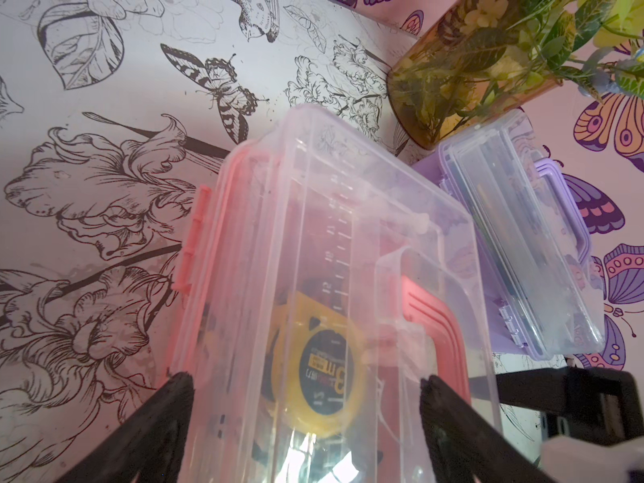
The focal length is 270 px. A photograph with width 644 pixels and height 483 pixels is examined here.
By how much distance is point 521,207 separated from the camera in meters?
0.30

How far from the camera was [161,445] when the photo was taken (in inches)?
3.01

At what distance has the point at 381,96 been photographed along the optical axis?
401 millimetres

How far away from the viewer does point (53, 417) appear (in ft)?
0.42

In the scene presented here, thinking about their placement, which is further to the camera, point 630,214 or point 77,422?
point 630,214

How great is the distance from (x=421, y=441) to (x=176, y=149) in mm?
262

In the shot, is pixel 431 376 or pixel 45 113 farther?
pixel 45 113

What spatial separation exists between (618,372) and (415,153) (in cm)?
33.2

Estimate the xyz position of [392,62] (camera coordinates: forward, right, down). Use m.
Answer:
(0.449, 0.115, -0.279)

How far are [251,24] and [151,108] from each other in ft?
0.51

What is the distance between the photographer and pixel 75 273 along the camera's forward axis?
144 millimetres

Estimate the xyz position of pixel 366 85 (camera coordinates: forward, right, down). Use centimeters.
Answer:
(38.3, 6.2, -20.8)

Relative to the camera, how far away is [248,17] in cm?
27.4

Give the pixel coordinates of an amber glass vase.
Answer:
[450,96]

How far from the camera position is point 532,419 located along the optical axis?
1.433 ft

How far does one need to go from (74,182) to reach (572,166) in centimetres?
75.1

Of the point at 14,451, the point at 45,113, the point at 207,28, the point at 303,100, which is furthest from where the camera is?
the point at 303,100

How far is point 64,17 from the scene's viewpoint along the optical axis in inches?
6.64
